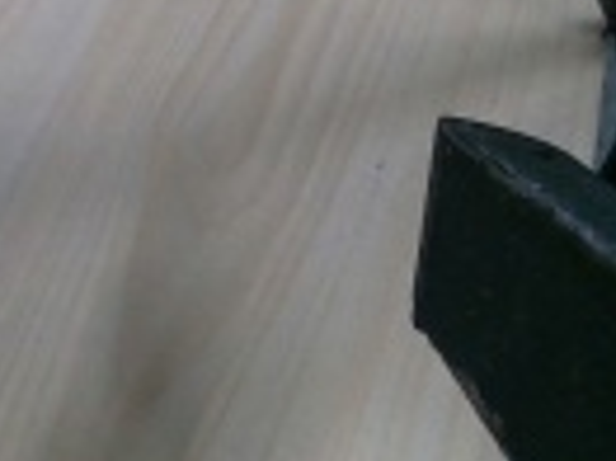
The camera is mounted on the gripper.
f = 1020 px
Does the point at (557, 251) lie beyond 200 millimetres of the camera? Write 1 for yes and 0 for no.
0
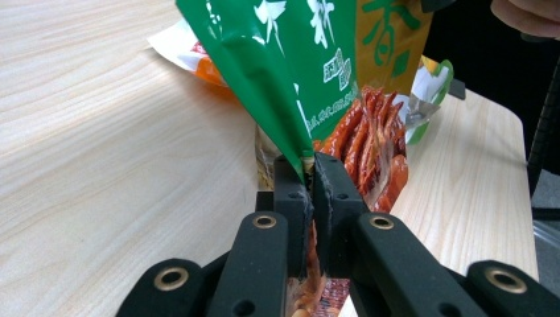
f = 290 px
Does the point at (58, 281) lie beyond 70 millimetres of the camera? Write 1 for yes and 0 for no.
1
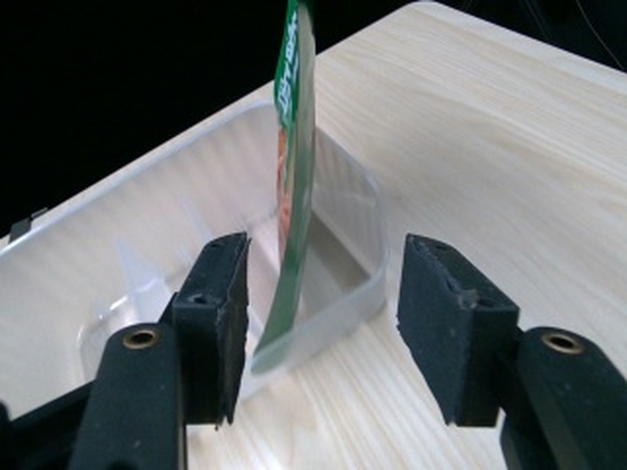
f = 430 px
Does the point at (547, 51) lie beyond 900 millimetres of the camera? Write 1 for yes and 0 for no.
0
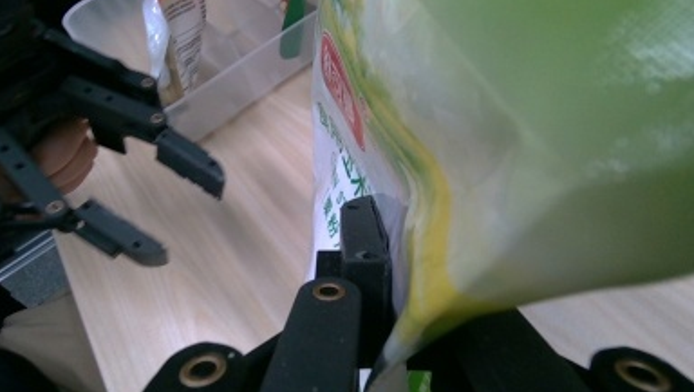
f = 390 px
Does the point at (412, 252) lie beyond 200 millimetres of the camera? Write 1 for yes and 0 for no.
0
